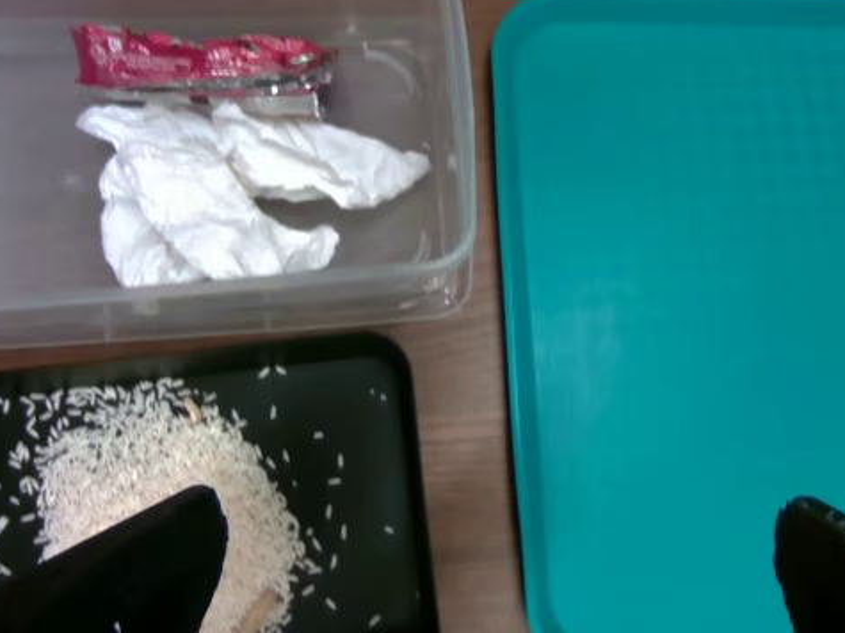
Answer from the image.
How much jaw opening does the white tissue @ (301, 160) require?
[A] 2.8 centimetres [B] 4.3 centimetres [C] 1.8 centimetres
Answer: B
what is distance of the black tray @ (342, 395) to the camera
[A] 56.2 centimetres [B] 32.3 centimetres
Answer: B
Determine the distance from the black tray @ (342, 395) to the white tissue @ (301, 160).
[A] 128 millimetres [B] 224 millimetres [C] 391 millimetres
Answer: A
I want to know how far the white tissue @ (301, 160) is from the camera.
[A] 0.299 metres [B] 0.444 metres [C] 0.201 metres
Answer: A
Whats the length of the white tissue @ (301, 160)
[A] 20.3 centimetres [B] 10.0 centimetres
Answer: B
